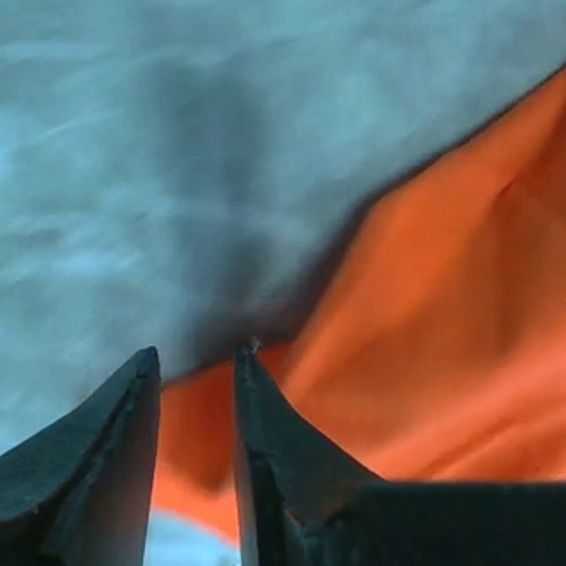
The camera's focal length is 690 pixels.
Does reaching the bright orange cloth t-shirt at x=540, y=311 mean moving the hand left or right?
Right.
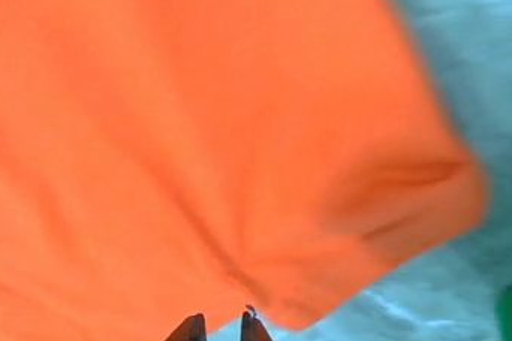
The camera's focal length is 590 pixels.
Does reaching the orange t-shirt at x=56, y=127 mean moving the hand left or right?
Left.
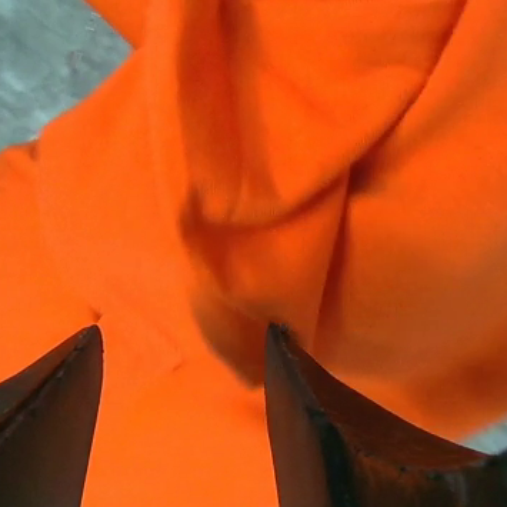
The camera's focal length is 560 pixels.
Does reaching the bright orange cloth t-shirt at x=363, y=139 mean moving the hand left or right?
Right.
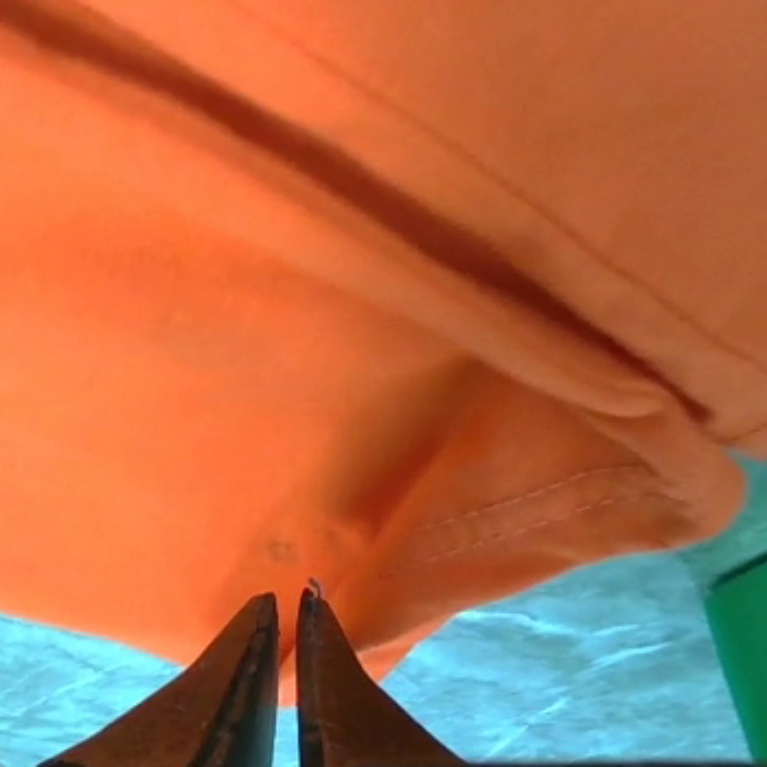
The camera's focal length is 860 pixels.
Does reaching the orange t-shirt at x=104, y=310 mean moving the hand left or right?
Left.
